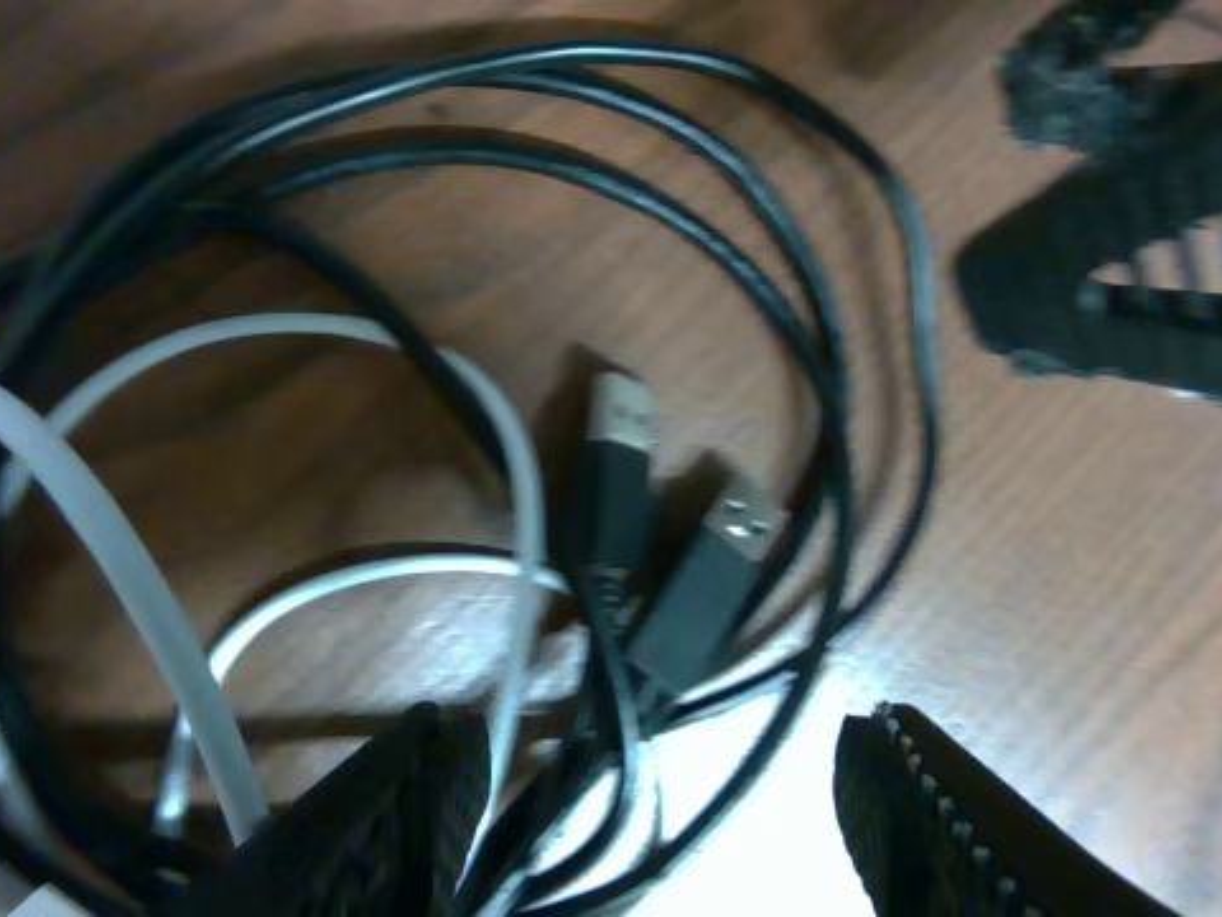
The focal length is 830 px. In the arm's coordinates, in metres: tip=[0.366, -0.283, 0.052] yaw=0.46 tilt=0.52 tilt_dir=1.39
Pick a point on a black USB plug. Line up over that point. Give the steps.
Black USB plug: at (691, 622)
Where the gripper would land: (554, 630)
Offset right in the image: about 0.022 m
Offset up in the image: about 0.004 m
Image right, in the arm's axes = (cos(yaw), sin(yaw)) = (cos(0.46), sin(0.46)) = (0.896, 0.444)
Image up, in the arm's axes = (-sin(yaw), cos(yaw)) = (-0.444, 0.896)
Move = offset right * image right + offset up * image up = 0.022 * (0.896, 0.444) + 0.004 * (-0.444, 0.896) = (0.018, 0.013) m
New position = tip + move = (0.366, -0.283) + (0.018, 0.013) = (0.384, -0.270) m
Distance to move = sqrt(0.018^2 + 0.013^2) = 0.022 m
Lined up before moving (within 0.02 m)? 0.022 >= 0.02, so no
